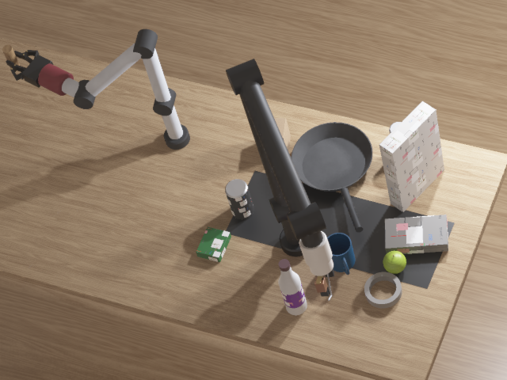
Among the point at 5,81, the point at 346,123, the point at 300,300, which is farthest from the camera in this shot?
the point at 5,81

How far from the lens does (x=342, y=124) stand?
5357mm

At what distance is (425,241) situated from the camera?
16.713ft

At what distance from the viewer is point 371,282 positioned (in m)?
5.071

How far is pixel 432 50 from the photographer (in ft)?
21.651

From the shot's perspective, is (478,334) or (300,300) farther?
(478,334)

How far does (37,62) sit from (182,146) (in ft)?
1.716

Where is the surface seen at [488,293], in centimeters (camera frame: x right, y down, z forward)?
(77.6, 34.1, 601.1)

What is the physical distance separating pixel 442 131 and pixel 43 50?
4.889ft

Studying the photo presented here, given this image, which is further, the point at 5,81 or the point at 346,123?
the point at 5,81

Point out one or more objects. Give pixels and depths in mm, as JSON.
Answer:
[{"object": "mug", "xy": [341, 252], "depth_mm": 5159}, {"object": "bottle", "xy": [291, 289], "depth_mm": 4962}]

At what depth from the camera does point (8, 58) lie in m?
5.251

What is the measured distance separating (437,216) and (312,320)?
0.463 meters

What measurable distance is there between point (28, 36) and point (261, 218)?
6.613ft

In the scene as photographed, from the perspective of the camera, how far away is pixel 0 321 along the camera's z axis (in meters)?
6.270

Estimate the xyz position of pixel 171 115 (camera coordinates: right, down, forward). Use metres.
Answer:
(-0.241, -0.217, 5.344)

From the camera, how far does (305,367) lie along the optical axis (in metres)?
5.972

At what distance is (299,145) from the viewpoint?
5.351 metres
